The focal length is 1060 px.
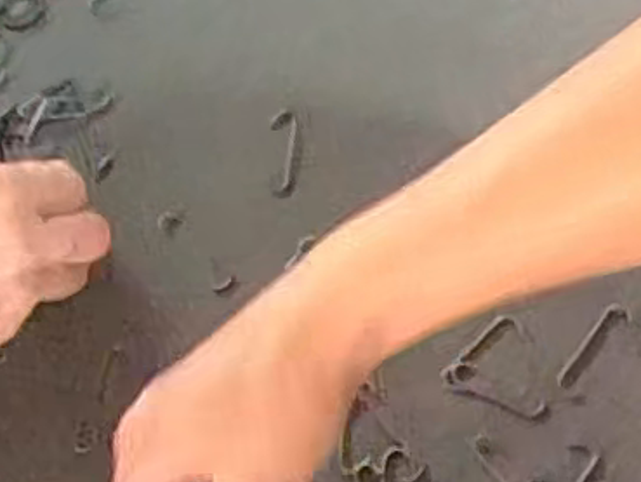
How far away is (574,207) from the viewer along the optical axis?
0.947 feet

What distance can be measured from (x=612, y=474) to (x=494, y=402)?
0.173 ft

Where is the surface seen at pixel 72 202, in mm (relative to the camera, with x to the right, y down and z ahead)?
(-89, -14, 387)

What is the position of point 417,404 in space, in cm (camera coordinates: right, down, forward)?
(3.8, 6.5, 41.9)

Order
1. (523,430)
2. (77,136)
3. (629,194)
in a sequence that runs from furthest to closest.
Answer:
(77,136) → (523,430) → (629,194)

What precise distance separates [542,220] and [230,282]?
18.4cm

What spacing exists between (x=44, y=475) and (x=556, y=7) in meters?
0.32

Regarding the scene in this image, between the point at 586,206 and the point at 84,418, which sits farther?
the point at 84,418

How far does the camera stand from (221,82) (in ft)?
1.62

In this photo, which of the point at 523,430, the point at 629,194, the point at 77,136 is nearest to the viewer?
the point at 629,194

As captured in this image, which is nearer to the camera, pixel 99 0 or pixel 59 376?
pixel 59 376

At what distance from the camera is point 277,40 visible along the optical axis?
1.653ft

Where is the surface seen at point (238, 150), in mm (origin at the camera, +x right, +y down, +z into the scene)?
(-36, -40, 477)

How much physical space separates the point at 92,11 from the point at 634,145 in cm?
30.8

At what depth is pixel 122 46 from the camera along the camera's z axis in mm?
501

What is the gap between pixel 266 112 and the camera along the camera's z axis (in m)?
0.48

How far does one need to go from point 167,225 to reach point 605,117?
22.6 centimetres

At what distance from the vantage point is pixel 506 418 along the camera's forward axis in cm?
41.8

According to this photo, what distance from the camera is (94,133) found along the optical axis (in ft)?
1.55

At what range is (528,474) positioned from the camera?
1.341 feet

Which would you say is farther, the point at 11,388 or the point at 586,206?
the point at 11,388

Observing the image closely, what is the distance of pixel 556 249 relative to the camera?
0.29 meters

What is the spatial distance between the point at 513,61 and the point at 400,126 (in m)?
0.07
